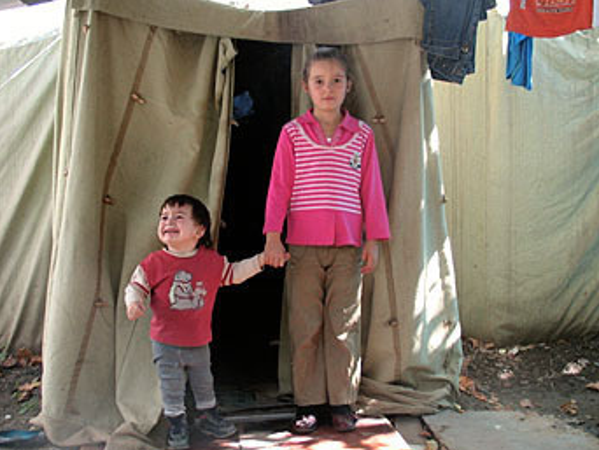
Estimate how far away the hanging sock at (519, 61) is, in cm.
479.7
